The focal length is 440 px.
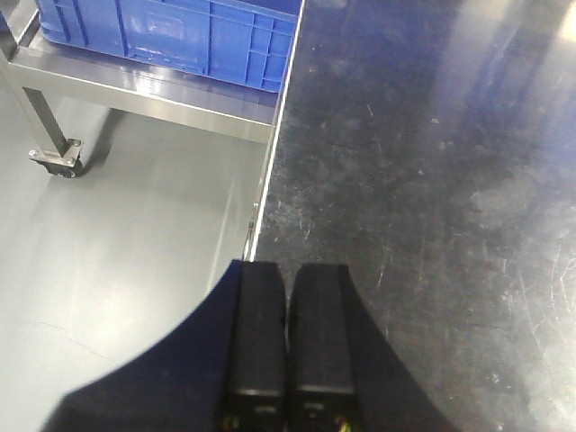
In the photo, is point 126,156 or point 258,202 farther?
point 126,156

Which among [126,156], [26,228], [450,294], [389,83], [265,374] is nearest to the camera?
[265,374]

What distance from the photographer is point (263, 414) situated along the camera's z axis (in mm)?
78

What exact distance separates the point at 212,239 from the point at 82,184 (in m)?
0.35

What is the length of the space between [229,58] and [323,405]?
71.6cm

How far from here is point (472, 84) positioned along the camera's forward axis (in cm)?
29.2

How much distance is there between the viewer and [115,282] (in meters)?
1.00

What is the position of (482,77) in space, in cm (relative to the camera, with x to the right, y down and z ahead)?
(13.4, -7.7, 29.7)

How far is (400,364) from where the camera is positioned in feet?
0.27

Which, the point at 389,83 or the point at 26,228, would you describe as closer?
the point at 389,83

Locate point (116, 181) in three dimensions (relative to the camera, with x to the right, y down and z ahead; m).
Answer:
(-0.401, -0.034, 1.115)

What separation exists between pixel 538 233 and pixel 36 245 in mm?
1033

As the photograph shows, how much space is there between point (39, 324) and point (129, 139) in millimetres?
491

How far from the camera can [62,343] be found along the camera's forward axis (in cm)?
92.9

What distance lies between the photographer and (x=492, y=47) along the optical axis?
0.31 metres

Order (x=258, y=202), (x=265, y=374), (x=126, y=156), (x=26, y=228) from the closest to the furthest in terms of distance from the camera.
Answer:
(x=265, y=374) → (x=258, y=202) → (x=26, y=228) → (x=126, y=156)

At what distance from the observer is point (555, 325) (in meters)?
0.22

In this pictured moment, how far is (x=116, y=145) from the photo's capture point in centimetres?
116.2

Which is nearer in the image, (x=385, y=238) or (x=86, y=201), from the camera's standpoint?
(x=385, y=238)

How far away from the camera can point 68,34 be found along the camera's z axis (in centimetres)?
74.0

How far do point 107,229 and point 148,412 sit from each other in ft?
3.49

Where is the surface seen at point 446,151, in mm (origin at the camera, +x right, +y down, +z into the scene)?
(97, -25, 260)

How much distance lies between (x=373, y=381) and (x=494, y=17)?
327 millimetres
